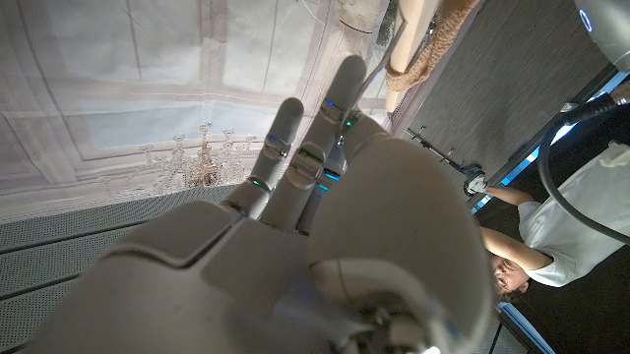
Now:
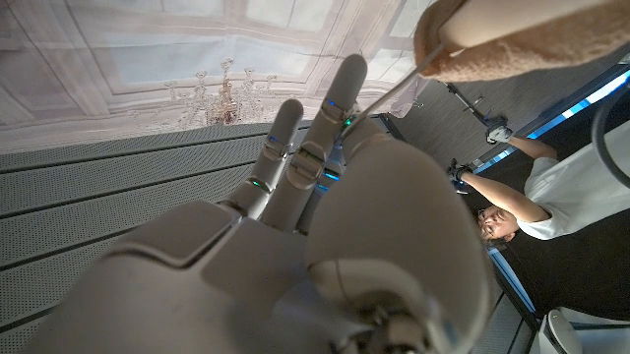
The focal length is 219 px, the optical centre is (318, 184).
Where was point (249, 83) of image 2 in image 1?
[228, 144]
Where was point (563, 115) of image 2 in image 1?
[527, 159]
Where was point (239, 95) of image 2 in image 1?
[219, 157]
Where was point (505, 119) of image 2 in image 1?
[479, 166]
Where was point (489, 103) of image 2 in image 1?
[461, 153]
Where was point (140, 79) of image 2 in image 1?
[114, 144]
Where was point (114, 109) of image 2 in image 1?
[83, 176]
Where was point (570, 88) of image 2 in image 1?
[528, 135]
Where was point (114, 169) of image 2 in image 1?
[85, 248]
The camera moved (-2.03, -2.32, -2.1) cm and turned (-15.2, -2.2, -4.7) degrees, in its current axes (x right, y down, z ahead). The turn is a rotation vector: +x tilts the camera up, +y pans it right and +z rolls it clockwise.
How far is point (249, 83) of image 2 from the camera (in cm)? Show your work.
In image 1: (228, 144)
Lens distortion: small, but non-square pixels can throw off triangulation
Estimated depth ≈ 51.4 cm
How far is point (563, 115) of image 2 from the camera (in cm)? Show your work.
In image 1: (527, 159)
Lens distortion: small
Without the rotation = (527, 159) rotated by (15.2, 2.2, 4.7) degrees = (561, 115)
Parallax in x = 561 - 563 = -2 px, too small to triangulate
Estimated depth ≈ 133.1 cm
